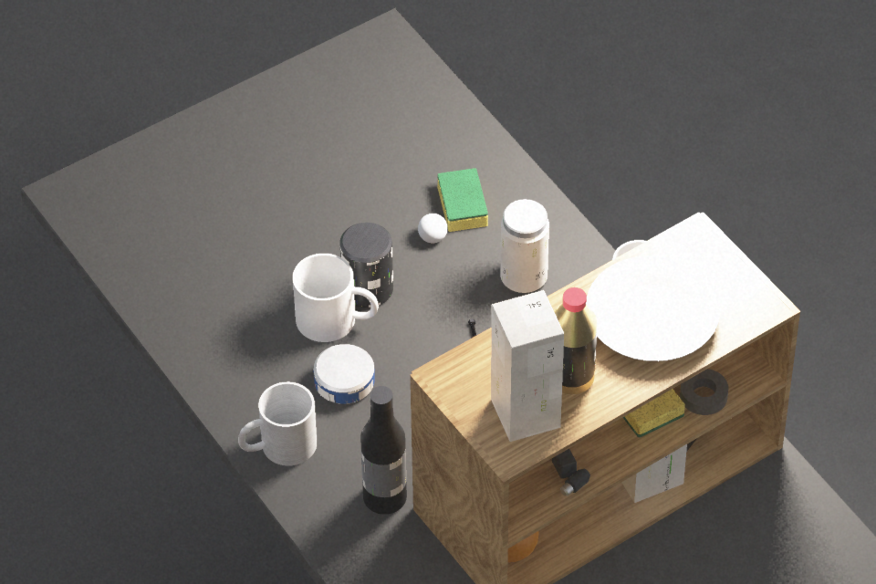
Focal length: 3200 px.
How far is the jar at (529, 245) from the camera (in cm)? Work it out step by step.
Physical size ≈ 6.6 cm
Edge pixels: (501, 245), (548, 246)
Size in pixels = √((548 - 501)² + (246 - 245)²) = 47 px
Distance = focal length · physical size / size in pixels = 3200 · 6.6 / 47 = 449.4 cm
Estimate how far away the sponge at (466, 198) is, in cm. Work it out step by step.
Physical size ≈ 6.4 cm
Edge pixels: (441, 205), (483, 194)
Size in pixels = √((483 - 441)² + (205 - 194)²) = 43 px
Distance = focal length · physical size / size in pixels = 3200 · 6.4 / 43 = 476.3 cm
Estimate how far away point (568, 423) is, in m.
4.080
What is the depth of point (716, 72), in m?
5.837
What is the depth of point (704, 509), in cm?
436.3
